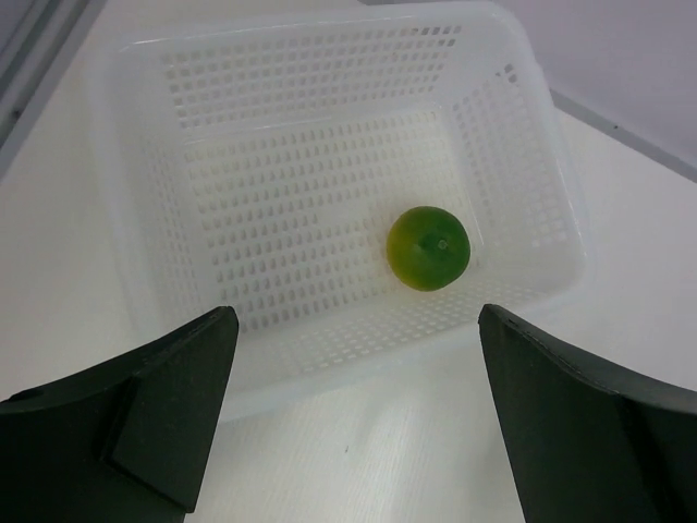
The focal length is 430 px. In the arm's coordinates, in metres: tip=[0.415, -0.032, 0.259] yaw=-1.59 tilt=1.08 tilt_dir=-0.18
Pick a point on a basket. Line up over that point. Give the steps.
Basket: at (545, 163)
Spot straight below the gripper: (285, 332)
Gap right in the picture ≈ 0.208 m
Gap up in the picture ≈ 0.141 m
Picture right, in the arm's axes = (cos(yaw), sin(yaw)) = (cos(-1.59), sin(-1.59)) = (-0.019, -1.000)
Picture up, in the arm's axes = (-sin(yaw), cos(yaw)) = (1.000, -0.019)
Move = gap right × picture right + gap up × picture up = 0.208 × (-0.019, -1.000) + 0.141 × (1.000, -0.019) = (0.137, -0.211) m
Target = tip + move = (0.415, -0.032) + (0.137, -0.211) = (0.552, -0.243) m
Length of the move = √(0.137² + (-0.211)²) = 0.252 m
Lined up to begin with (within 0.02 m)? 0.252 ≥ 0.02, so no
